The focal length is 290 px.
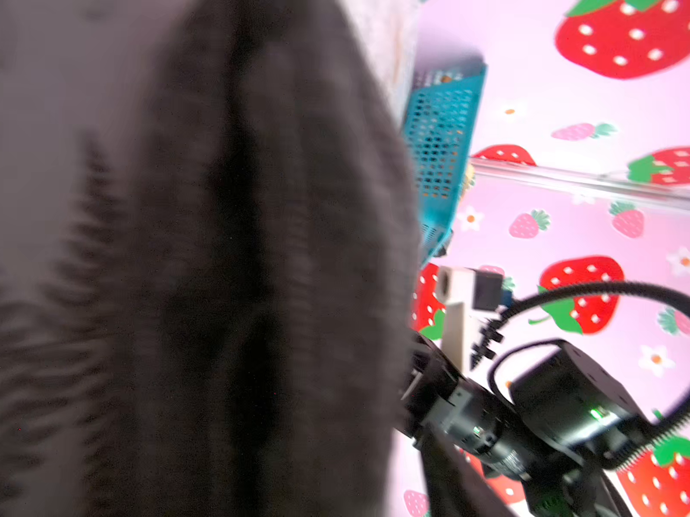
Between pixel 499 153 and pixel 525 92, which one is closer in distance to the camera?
pixel 525 92

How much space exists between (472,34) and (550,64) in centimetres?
12.9

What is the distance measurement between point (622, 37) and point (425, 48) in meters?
0.236

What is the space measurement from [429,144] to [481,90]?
0.100 meters

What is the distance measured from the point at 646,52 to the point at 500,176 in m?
0.359

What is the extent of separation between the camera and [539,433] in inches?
8.64

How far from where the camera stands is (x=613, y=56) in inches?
16.96

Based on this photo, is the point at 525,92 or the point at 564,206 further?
the point at 564,206

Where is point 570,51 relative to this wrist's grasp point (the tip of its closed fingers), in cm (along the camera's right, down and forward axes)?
(31.2, -31.7, 33.8)

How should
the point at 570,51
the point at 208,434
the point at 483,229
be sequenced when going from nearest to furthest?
the point at 208,434 < the point at 570,51 < the point at 483,229

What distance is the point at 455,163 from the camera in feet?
1.451

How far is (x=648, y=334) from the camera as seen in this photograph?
0.719 metres

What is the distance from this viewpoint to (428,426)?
0.205 meters

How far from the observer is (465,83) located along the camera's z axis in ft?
1.530

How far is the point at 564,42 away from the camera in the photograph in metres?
0.419

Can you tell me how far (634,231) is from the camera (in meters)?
0.737

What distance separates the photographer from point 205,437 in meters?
0.057

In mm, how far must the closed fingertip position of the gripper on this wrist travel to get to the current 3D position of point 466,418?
181

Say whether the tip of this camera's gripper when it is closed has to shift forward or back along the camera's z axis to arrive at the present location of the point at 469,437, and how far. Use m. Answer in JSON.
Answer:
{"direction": "forward", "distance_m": 0.138}

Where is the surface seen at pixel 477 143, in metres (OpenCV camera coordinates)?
(0.299, -0.243, 0.696)

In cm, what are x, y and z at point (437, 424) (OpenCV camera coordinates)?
(6.9, 11.8, 22.0)

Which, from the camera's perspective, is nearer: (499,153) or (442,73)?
(442,73)

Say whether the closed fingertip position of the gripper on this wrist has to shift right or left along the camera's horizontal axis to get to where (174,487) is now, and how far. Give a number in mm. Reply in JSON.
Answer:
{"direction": "left", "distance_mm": 26}

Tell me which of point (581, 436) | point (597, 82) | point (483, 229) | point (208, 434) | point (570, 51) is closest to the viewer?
point (208, 434)

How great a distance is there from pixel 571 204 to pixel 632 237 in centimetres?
14.3

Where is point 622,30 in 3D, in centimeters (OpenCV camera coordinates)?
(33.8, -26.1, 39.4)
